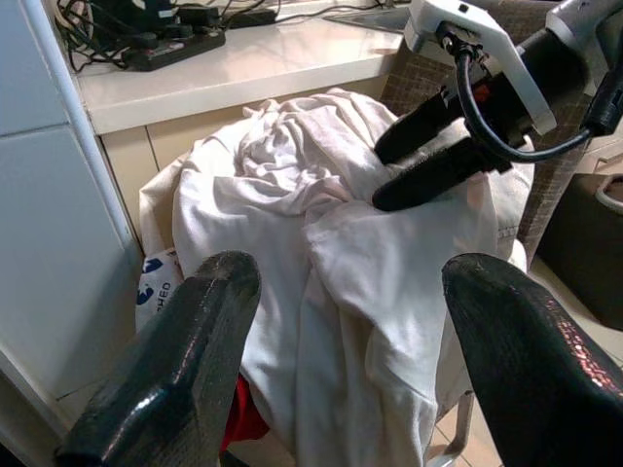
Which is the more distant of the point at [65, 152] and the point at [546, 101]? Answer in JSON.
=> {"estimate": "point at [65, 152]"}
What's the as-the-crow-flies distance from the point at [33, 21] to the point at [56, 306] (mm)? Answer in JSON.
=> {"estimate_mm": 244}
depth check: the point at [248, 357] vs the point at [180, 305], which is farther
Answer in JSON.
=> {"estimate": "point at [248, 357]"}
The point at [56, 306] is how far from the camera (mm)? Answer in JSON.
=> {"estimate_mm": 370}
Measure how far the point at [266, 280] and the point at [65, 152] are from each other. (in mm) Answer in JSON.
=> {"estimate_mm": 186}
